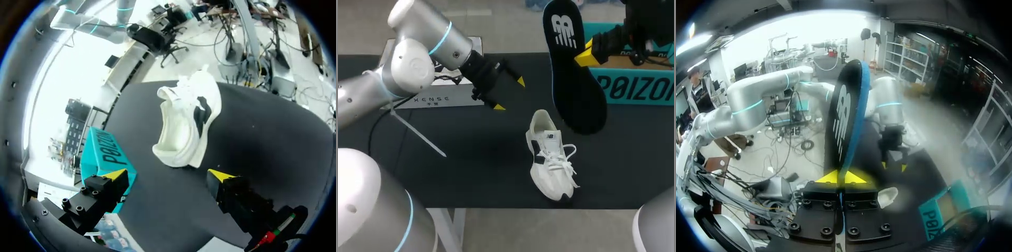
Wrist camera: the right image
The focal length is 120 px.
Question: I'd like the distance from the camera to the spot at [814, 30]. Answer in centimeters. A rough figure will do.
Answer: 277

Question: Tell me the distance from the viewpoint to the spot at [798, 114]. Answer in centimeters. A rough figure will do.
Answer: 208

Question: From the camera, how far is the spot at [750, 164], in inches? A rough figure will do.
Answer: 53

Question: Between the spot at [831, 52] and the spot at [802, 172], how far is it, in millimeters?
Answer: 3821

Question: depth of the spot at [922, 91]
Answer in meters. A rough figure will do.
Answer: 2.87

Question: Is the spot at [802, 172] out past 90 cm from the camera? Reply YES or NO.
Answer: YES

